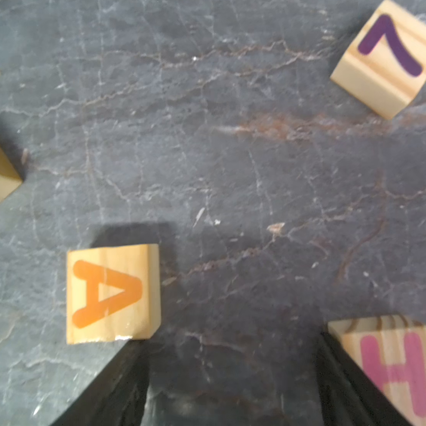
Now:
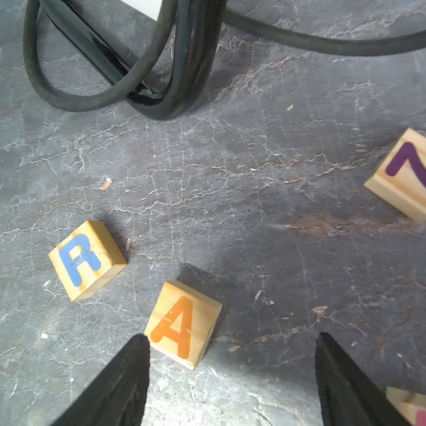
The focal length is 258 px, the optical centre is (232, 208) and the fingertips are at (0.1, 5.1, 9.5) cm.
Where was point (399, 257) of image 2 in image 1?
[368, 162]
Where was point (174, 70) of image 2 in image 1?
out of view
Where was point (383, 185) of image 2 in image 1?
[355, 66]
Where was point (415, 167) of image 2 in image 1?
[392, 44]
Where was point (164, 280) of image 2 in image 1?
[75, 201]
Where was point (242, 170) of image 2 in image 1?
[182, 59]
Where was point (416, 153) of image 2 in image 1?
[394, 27]
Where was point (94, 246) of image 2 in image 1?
out of view
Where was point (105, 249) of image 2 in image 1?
out of view
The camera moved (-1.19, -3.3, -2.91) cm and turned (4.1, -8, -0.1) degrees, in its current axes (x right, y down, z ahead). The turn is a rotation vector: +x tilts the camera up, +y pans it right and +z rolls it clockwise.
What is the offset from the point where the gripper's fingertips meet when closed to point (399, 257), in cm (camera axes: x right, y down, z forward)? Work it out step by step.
In image 1: (368, 162)
Lens distortion: small
Without the rotation = (368, 162) rotated by (-4.1, 8, 0.1) degrees = (416, 178)
Parallax in y = 178 - 257 = -79 px
Pixels from centre = 178 - 208 = -30 px
Depth = (focal length * move down - pixels from centre * move ahead) / parallax = (258 * (-3.3) - (-30) * (-2.91)) / (-79) = (-851.4 - 87.3) / (-79) = -938.7 / (-79) = 11.9 cm
Right of the camera ≈ 7.7 cm
Down from the camera ≈ 2.1 cm
From the fingertips = (right, down, depth) - fingertips = (7.7, 2.1, 11.9) - (0.1, 5.1, 9.5) = (7.6, -3.0, 2.4) cm
Is that point where the fingertips would close? no
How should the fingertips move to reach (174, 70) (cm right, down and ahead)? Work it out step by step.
In image 1: out of view, so can't triangulate
Depth ≈ 12.9 cm
Right of the camera ≈ -2.9 cm
Down from the camera ≈ -6.4 cm
From the fingertips = (right, down, depth) - fingertips = (-2.9, -6.4, 12.9) - (0.1, 5.1, 9.5) = (-3.0, -11.5, 3.4) cm
Is that point where the fingertips would close? no
